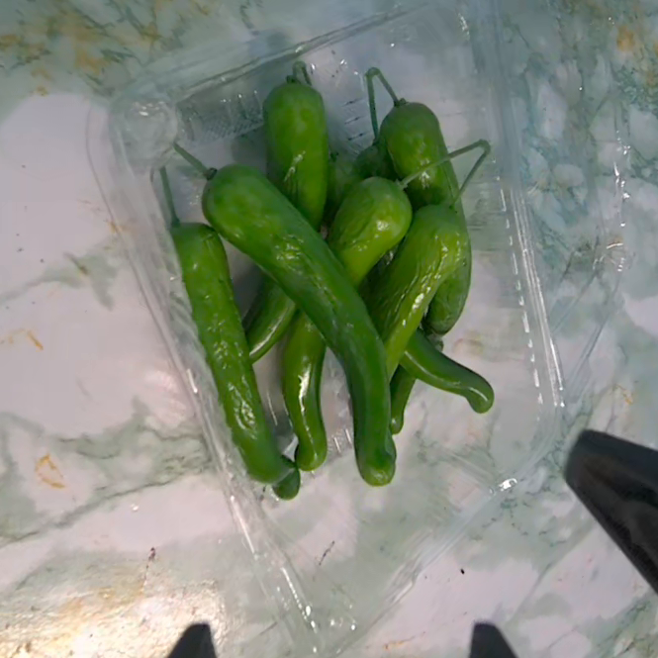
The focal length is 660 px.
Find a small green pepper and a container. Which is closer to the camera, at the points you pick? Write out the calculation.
Small green pepper: pixel (260, 224), depth ~ 20.1 cm
Container: pixel (485, 46), depth ~ 29.7 cm
Depths: 20.1 < 29.7
Closer: small green pepper
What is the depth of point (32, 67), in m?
0.191
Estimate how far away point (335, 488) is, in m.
0.272
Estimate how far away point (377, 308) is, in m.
0.234
